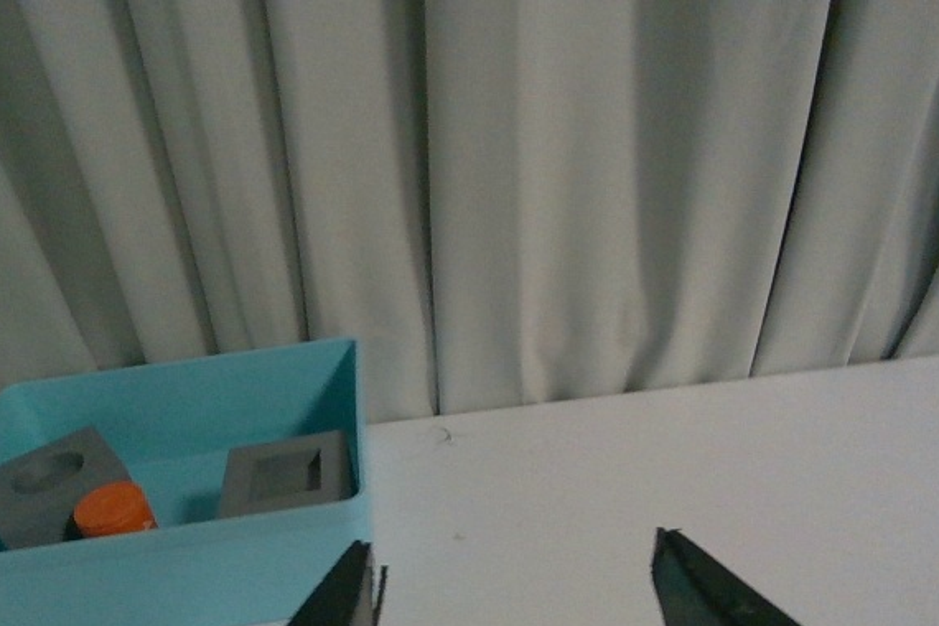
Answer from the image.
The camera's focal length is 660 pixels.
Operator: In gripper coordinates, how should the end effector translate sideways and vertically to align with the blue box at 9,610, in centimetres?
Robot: left by 28.6 / down by 26.2
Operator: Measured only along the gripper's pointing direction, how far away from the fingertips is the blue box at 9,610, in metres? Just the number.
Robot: 0.224
